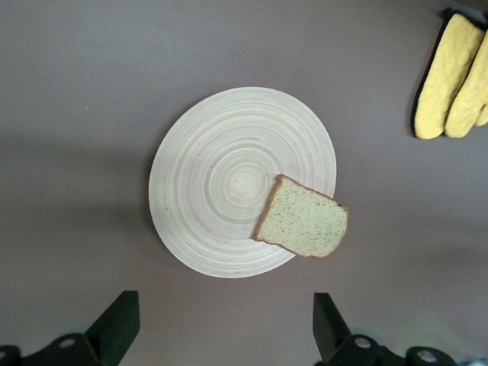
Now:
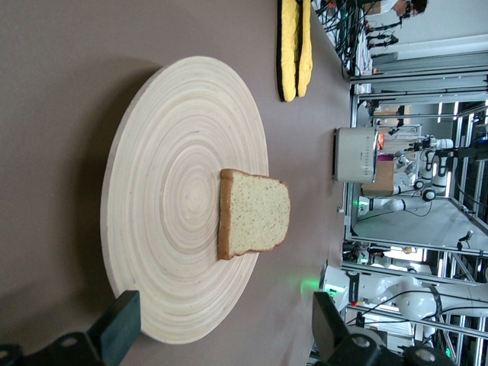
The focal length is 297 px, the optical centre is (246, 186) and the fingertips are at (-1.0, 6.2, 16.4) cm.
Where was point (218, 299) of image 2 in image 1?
[236, 263]
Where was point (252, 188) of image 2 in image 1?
[300, 197]
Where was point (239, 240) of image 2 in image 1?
[271, 231]
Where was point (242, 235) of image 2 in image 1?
[276, 229]
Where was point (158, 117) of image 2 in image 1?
[216, 121]
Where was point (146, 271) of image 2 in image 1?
[180, 209]
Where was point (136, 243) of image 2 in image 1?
[177, 190]
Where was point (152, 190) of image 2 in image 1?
[202, 165]
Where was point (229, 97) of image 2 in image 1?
[296, 120]
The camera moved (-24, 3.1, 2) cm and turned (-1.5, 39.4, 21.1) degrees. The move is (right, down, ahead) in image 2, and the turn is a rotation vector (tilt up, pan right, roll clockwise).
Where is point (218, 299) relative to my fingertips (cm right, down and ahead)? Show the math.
Match in image 1: (236, 263)
Lens distortion: small
Without the rotation = (236, 263) rotated by (1.5, -39.4, -21.1) degrees = (34, 318)
Parallax in x = 34 − 218 = -184 px
Pixels from centre = 34 − 246 = -212 px
Depth = (focal length × move right − pixels from centre × move ahead) ÷ parallax = (297 × (-24) − (-212) × 2) ÷ (-184) = (-7128 − (-424)) ÷ (-184) = -6704 ÷ (-184) = 36.4 cm
Right of the camera = (x − centre x) × depth ÷ focal length = (218 − 246) × 36.4 ÷ 297 = -3.4 cm
Down from the camera = (y − centre y) × depth ÷ focal length = (299 − 186) × 36.4 ÷ 297 = 13.8 cm
Offset = (right, down, depth) − fingertips = (-3.4, 13.8, 36.4) − (-1.0, 6.2, 16.4) = (-2.4, 7.6, 20.0) cm
Would the fingertips close on that exact spot? no
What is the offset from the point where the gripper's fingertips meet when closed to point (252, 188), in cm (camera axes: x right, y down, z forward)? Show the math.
Match in image 1: (300, 197)
Lens distortion: small
Without the rotation = (300, 197) rotated by (1.5, -39.4, -21.1) degrees = (85, 209)
Parallax in x = 85 − 252 = -167 px
Pixels from centre = 85 − 246 = -161 px
Depth = (focal length × move right − pixels from centre × move ahead) ÷ parallax = (297 × (-24) − (-161) × 2) ÷ (-167) = (-7128 − (-322)) ÷ (-167) = -6806 ÷ (-167) = 40.8 cm
Right of the camera = (x − centre x) × depth ÷ focal length = (252 − 246) × 40.8 ÷ 297 = 0.8 cm
Down from the camera = (y − centre y) × depth ÷ focal length = (188 − 186) × 40.8 ÷ 297 = 0.3 cm
Offset = (right, down, depth) − fingertips = (0.8, 0.3, 40.8) − (-1.0, 6.2, 16.4) = (1.8, -5.9, 24.4) cm
Would the fingertips close on that exact spot? no
